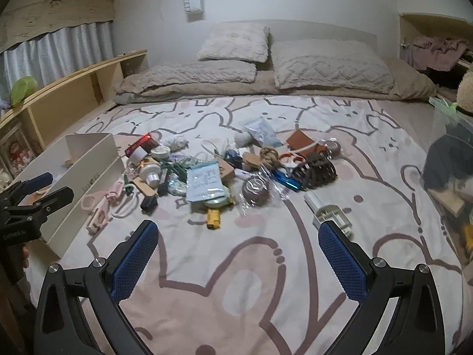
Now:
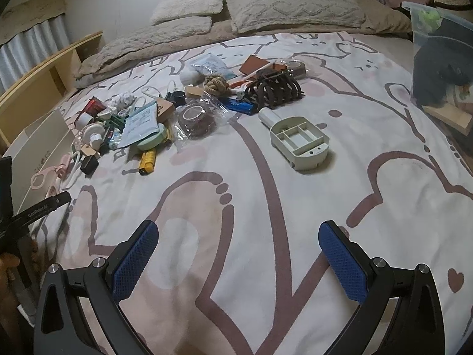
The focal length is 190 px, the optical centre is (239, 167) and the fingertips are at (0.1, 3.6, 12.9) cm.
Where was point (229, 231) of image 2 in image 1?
[282, 281]
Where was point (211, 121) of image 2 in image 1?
[268, 195]
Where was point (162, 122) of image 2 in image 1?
[225, 185]
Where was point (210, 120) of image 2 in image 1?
[268, 194]
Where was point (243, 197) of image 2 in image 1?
[292, 259]
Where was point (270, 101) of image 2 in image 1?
[312, 182]
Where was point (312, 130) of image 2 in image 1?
[341, 216]
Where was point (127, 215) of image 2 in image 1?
[198, 261]
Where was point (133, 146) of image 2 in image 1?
[200, 202]
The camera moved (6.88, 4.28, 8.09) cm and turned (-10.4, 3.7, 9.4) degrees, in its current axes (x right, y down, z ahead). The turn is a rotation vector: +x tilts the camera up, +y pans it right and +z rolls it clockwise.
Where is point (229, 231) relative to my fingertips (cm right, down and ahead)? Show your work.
In image 1: (282, 281)
Lens distortion: too large to triangulate
Depth by eye ~ 15.0 cm
Right of the camera ~ -0.8 cm
Down from the camera ~ 5.3 cm
Offset = (right, down, depth) - fingertips = (-0.8, 5.3, 15.0) - (0.1, 3.6, 12.9) = (-0.9, 1.7, 2.1) cm
Between the fingers? no
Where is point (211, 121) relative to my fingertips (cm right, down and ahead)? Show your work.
In image 1: (268, 195)
Lens distortion: small
Corrected for the turn = (268, 195) rotated by (10.4, -3.7, -9.4) degrees = (257, 156)
Parallax in x = 257 - 211 = 46 px
Pixels from centre = 257 - 239 = 18 px
Depth = (focal length * move right - pixels from centre * move ahead) / parallax = (190 * 6.88 - 18 * 8.09) / 46 = (1307.2 - 145.62) / 46 = 1161.58 / 46 = 25.3 cm
Right of the camera ~ -3.8 cm
Down from the camera ~ -6.3 cm
Offset = (right, down, depth) - fingertips = (-3.8, -6.3, 25.3) - (0.1, 3.6, 12.9) = (-3.9, -9.9, 12.4) cm
Between the fingers? no
